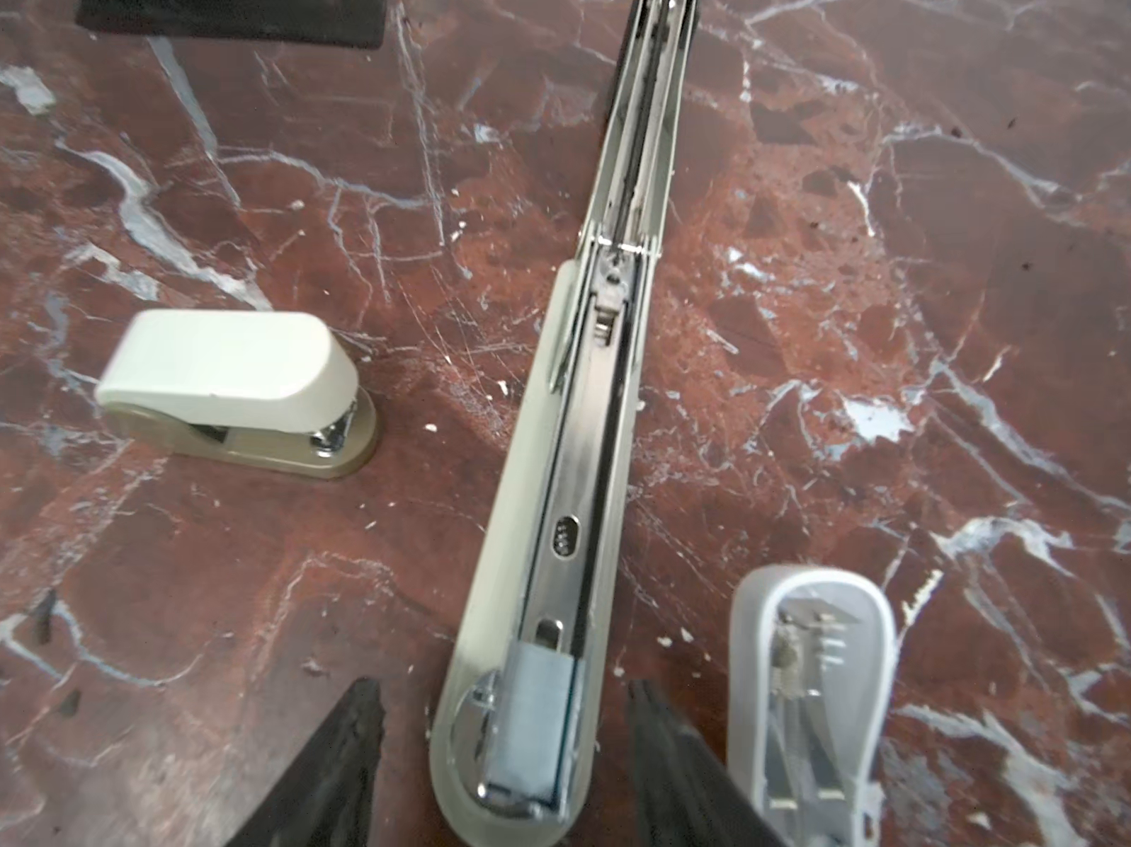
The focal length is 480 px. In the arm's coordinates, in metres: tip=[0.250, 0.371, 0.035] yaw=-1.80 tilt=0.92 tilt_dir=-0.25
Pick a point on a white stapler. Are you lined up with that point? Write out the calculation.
White stapler: pixel (814, 638)
Going straight down, the gripper lands at: (492, 701)
Offset right in the picture ≈ 0.063 m
Offset up in the picture ≈ 0.010 m
Picture right, in the arm's axes = (cos(yaw), sin(yaw)) = (cos(-1.80), sin(-1.80)) = (-0.227, -0.974)
Picture up, in the arm's axes = (-sin(yaw), cos(yaw)) = (0.974, -0.227)
Move = offset right * picture right + offset up * picture up = 0.063 * (-0.227, -0.974) + 0.010 * (0.974, -0.227) = (-0.005, -0.064) m
Goal = tip + move = (0.250, 0.371) + (-0.005, -0.064) = (0.245, 0.307) m
Distance to move = sqrt((-0.005)^2 + (-0.064)^2) = 0.064 m
Lined up (within 0.02 m)? 0.064 >= 0.02, so no
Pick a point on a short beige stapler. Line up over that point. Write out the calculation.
Short beige stapler: pixel (219, 384)
Going straight down, the gripper lands at: (492, 701)
Offset right in the picture ≈ -0.060 m
Offset up in the picture ≈ 0.060 m
Picture right, in the arm's axes = (cos(yaw), sin(yaw)) = (cos(-1.80), sin(-1.80)) = (-0.227, -0.974)
Picture up, in the arm's axes = (-sin(yaw), cos(yaw)) = (0.974, -0.227)
Move = offset right * picture right + offset up * picture up = -0.060 * (-0.227, -0.974) + 0.060 * (0.974, -0.227) = (0.072, 0.045) m
Goal = tip + move = (0.250, 0.371) + (0.072, 0.045) = (0.322, 0.416) m
Distance to move = sqrt(0.072^2 + 0.045^2) = 0.085 m
Already lined up (within 0.02 m)? 0.085 >= 0.02, so no
